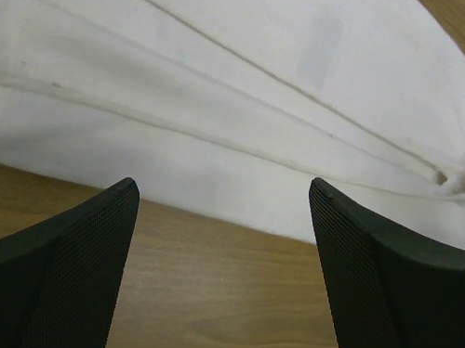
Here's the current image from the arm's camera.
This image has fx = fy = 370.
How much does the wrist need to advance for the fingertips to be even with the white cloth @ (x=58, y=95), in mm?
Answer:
51 millimetres from the fingertips.
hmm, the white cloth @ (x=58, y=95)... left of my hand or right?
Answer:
It's left for the white cloth @ (x=58, y=95).
